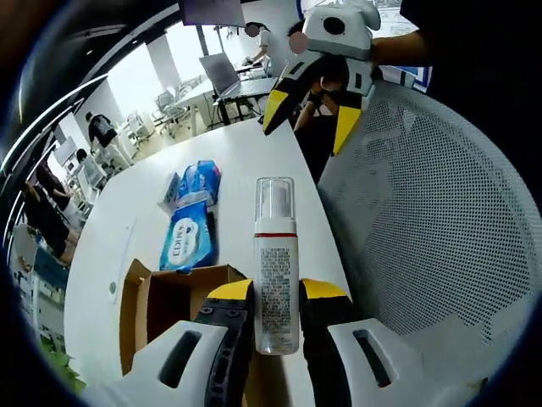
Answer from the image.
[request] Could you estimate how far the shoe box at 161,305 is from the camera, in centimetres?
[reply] Approximately 21.2 cm
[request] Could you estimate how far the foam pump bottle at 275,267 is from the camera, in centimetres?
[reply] Approximately 9.9 cm
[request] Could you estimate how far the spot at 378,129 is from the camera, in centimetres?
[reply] Approximately 22.1 cm
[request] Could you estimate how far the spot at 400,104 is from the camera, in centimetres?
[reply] Approximately 17.5 cm
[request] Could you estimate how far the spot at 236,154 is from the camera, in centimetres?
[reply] Approximately 55.0 cm
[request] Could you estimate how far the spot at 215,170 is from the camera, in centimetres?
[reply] Approximately 46.6 cm
